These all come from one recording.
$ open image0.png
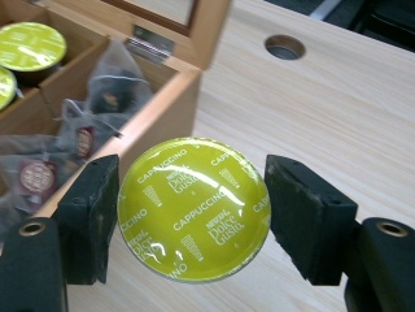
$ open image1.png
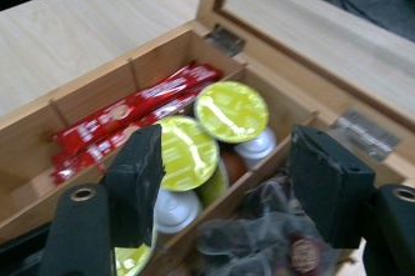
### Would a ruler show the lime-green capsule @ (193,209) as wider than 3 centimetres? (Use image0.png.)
Yes.

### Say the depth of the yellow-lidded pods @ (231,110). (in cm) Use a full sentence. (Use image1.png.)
The z-distance from the camera to the yellow-lidded pods @ (231,110) is 19.8 centimetres.

